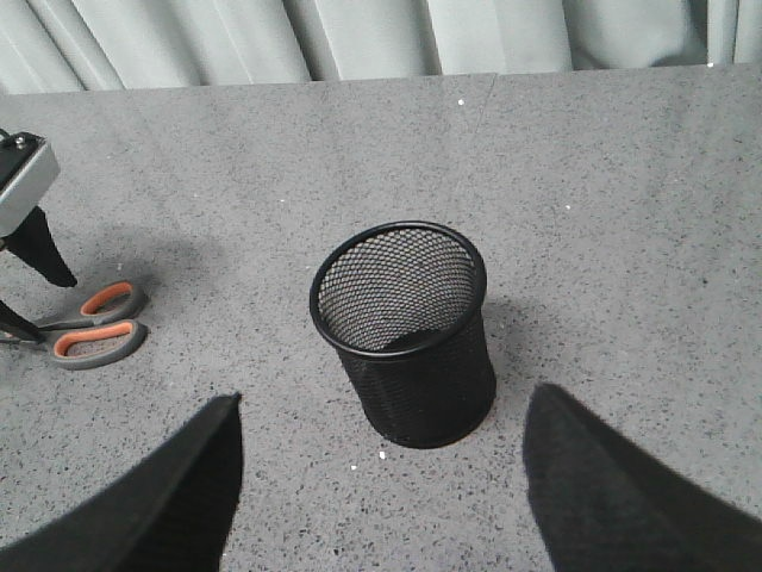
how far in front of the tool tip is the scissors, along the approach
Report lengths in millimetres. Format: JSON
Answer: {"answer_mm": 303}
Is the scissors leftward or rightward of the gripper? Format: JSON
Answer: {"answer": "left"}
